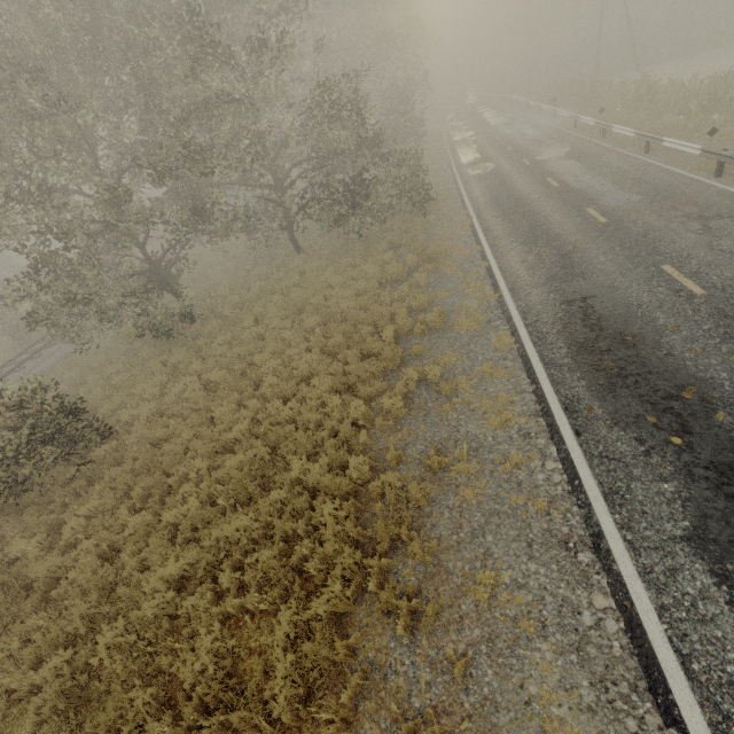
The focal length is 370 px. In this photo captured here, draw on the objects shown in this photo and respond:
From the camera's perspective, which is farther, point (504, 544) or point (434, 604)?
point (504, 544)

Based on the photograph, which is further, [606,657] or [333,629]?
[333,629]

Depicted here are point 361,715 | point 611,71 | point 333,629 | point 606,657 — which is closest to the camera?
point 606,657

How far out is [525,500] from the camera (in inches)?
227

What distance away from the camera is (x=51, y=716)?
5297 mm

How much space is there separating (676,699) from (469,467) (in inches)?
136

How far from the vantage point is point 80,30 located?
10.9 m

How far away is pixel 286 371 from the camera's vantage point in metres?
10.5

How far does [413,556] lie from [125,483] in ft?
25.2

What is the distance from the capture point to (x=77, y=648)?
6047 mm

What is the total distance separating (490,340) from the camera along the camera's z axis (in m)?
9.31

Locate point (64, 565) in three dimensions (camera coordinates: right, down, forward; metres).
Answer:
(-6.33, 4.17, 7.69)

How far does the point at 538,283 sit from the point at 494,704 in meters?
9.32

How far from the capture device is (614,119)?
899 inches

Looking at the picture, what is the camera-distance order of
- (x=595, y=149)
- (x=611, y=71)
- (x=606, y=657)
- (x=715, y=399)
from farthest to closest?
(x=611, y=71), (x=595, y=149), (x=715, y=399), (x=606, y=657)

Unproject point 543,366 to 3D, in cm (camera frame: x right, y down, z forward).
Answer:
(374, -1, 779)

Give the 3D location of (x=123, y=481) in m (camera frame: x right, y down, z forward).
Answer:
(-5.79, 2.71, 8.73)

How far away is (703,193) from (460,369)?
34.2ft

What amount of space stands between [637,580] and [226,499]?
23.6 ft

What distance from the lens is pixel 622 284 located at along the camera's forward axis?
8.98m

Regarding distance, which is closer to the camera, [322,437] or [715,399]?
[715,399]

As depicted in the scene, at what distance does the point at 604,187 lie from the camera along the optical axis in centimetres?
1413

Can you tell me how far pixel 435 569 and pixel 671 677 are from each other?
2.70 metres
